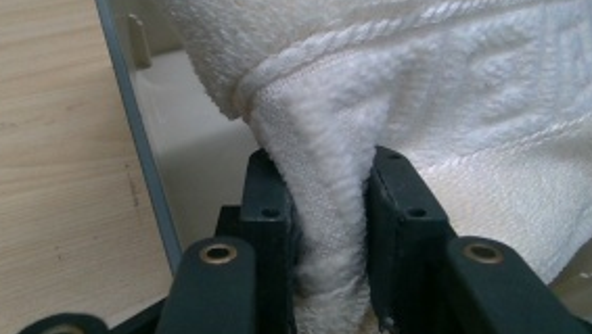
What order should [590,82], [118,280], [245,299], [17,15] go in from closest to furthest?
[245,299], [590,82], [118,280], [17,15]

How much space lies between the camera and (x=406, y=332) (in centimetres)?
8.3

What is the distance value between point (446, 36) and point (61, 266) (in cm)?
20.5

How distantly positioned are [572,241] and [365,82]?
9.0 centimetres

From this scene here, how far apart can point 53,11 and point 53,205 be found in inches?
6.51

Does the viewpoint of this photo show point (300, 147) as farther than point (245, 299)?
Yes

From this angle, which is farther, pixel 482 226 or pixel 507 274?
pixel 482 226

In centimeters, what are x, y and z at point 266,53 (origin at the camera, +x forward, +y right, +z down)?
(8.4, -0.5, -2.1)

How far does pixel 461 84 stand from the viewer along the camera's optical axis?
112 mm

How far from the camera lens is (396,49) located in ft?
0.314

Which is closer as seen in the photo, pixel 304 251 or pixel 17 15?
pixel 304 251

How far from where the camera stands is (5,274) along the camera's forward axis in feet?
0.700

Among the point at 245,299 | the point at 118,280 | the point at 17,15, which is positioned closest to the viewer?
the point at 245,299

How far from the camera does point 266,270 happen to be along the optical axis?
7.8 centimetres

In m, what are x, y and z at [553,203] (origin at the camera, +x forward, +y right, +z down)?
(0.129, 0.071, 0.010)

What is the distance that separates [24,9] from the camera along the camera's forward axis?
31.7cm

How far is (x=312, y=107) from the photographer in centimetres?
8.6

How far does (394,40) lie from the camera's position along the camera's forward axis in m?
0.095

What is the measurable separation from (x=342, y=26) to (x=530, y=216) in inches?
2.89

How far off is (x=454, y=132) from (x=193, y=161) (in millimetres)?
176

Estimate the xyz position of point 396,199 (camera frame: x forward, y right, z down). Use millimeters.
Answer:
(82, 18, 6)

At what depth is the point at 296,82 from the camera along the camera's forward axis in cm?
8.5

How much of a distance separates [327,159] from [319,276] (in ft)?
0.075
